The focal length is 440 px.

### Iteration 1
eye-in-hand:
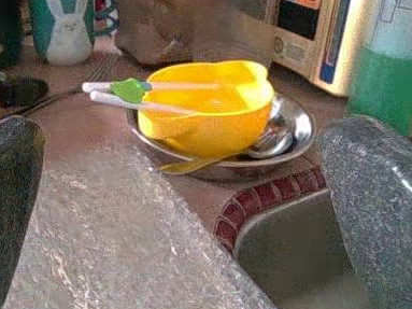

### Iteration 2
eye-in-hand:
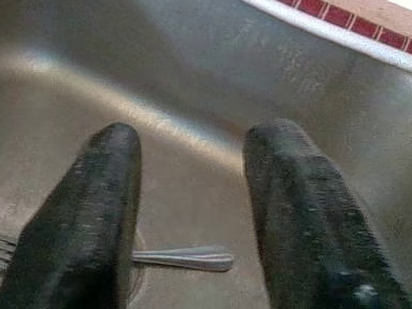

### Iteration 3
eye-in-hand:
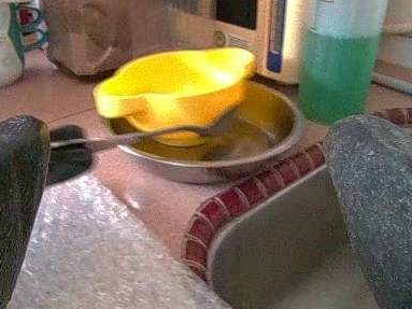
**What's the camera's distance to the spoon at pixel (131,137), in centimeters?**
28.2 cm

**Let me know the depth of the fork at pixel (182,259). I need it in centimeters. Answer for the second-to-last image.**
30.7 cm

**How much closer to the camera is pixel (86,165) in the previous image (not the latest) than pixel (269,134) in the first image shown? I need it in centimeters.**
30.4 cm

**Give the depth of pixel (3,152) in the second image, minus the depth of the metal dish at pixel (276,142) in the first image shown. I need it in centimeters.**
-6.0 cm

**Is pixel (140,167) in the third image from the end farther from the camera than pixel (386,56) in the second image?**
yes

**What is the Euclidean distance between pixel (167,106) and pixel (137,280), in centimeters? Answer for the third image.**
12.9 cm

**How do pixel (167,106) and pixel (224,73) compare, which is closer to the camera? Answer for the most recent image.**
pixel (167,106)

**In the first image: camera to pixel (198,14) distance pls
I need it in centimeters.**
49.5 cm

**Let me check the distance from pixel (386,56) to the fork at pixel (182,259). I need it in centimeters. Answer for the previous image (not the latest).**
18.6 cm

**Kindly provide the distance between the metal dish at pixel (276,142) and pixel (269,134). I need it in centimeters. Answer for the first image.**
1.2 cm

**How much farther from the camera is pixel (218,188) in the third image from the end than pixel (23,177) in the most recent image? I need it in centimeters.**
25.4 cm

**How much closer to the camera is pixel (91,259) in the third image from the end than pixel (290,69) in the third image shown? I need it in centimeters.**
17.2 cm

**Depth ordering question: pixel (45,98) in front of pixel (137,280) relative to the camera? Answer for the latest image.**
no

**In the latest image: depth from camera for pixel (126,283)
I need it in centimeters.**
21.7 cm

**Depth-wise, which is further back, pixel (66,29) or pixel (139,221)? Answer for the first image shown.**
pixel (66,29)

